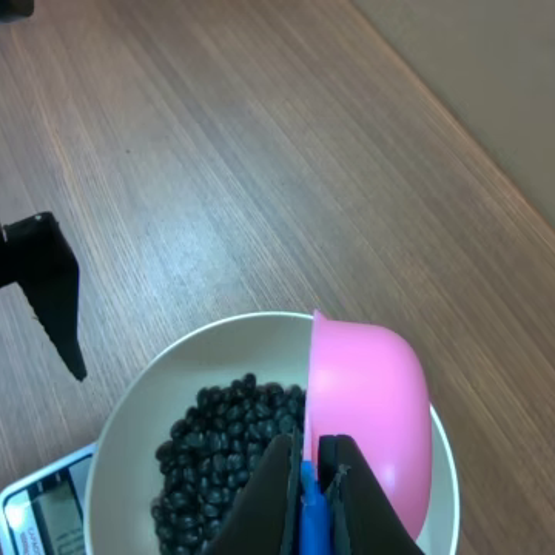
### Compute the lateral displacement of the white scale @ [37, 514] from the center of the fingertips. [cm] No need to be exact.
16 to the left

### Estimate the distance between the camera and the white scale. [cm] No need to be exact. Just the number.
28

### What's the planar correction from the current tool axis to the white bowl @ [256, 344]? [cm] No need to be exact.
3 to the left; 8 down

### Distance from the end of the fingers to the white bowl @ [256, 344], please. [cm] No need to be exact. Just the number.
19

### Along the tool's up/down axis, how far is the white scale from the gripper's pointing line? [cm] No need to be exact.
17 down

